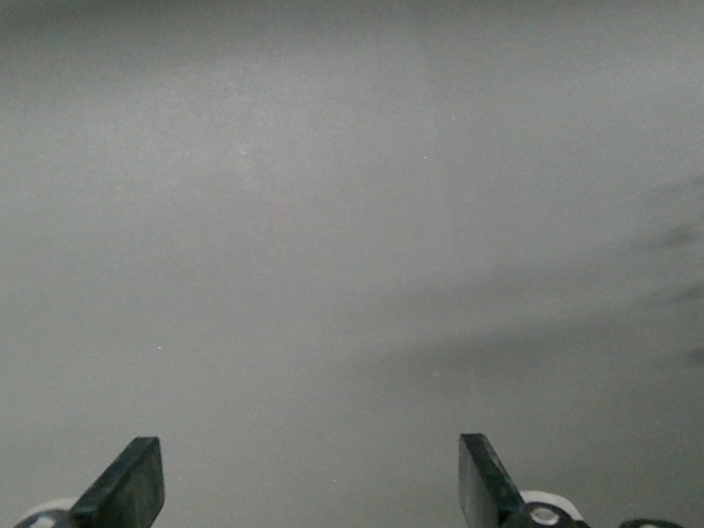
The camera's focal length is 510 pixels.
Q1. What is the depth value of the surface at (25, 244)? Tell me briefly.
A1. The surface at (25, 244) sits 57.4 cm from the camera.

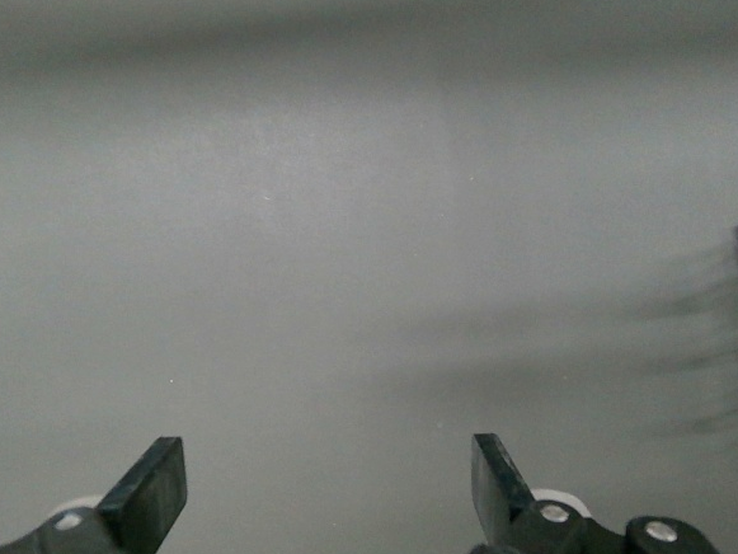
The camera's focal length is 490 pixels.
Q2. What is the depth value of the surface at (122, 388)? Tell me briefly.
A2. The surface at (122, 388) sits 58.5 cm from the camera.

